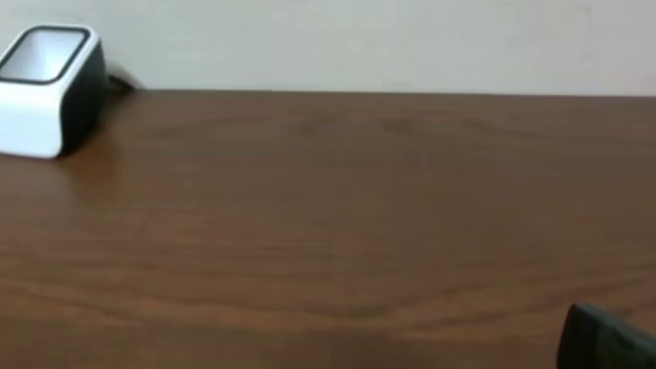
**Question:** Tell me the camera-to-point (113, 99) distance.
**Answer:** Its depth is about 22.8 in.

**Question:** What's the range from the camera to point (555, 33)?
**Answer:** Estimated at 22.9 in.

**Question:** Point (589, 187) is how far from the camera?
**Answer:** Maybe 18.3 in.

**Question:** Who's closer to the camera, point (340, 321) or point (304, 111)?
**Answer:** The nearer one is point (340, 321).

